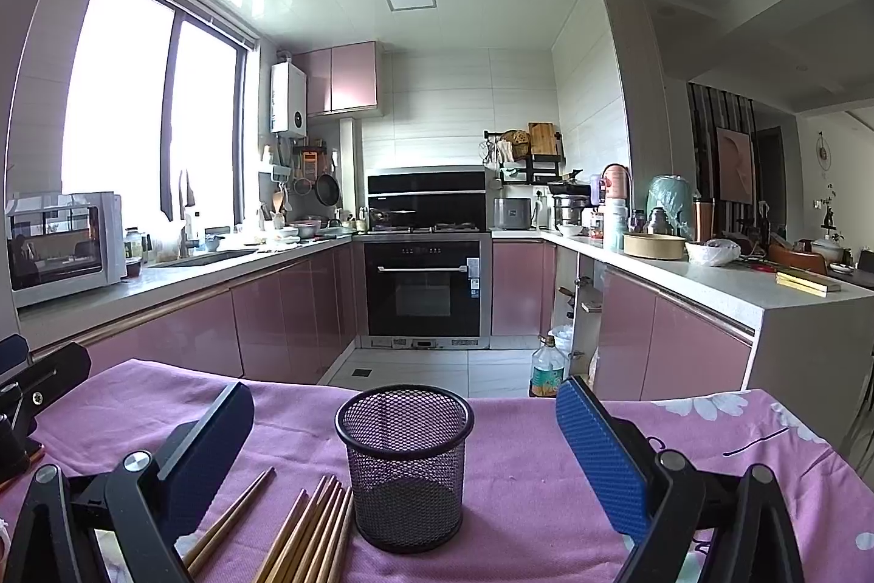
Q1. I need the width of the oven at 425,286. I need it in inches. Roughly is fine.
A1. 33 in

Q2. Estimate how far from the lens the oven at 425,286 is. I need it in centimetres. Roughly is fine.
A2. 240 cm

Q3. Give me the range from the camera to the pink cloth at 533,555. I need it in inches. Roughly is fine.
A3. 7 in

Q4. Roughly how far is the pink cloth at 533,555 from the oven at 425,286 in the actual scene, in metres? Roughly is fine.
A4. 2.21 m

